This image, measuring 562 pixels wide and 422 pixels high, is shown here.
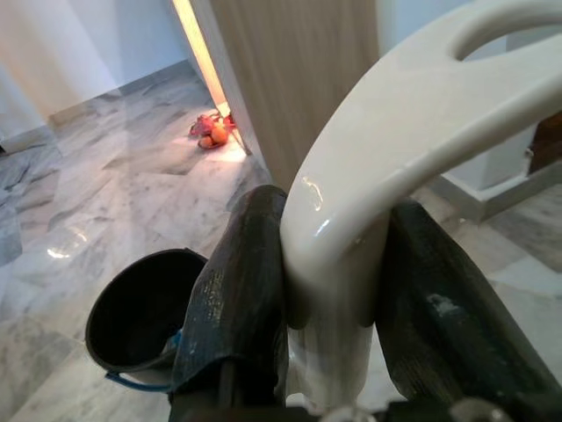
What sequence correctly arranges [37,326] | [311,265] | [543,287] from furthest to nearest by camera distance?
[37,326] → [543,287] → [311,265]

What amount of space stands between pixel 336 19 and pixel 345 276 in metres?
1.07

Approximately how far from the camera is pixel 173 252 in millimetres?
835

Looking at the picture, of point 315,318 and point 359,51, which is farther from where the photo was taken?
point 359,51

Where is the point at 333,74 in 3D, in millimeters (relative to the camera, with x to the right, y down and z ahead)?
(160, -393, 1077)

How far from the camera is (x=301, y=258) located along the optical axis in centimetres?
6.4

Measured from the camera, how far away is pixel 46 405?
0.94 m

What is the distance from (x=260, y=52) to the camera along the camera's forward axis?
0.97m

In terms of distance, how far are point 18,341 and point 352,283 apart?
1425 mm

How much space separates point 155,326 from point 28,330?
1.833ft

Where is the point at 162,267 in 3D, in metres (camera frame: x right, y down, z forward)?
(-0.286, 0.152, 0.862)

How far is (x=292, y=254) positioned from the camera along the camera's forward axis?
0.215 ft

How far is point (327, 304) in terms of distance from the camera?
0.223 ft

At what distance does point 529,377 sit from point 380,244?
0.167 ft

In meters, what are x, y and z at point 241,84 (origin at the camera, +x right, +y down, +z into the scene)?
(-0.110, -0.337, 1.003)

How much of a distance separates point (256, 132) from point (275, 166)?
5.74 inches

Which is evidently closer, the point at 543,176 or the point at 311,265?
the point at 311,265

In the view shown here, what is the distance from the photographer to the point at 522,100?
0.07 m

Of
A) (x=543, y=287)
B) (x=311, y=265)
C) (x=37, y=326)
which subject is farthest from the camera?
(x=37, y=326)

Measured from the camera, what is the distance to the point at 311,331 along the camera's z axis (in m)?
0.08

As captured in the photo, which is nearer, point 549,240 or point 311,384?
point 311,384

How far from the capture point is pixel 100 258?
133.6cm

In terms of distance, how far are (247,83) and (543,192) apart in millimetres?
899
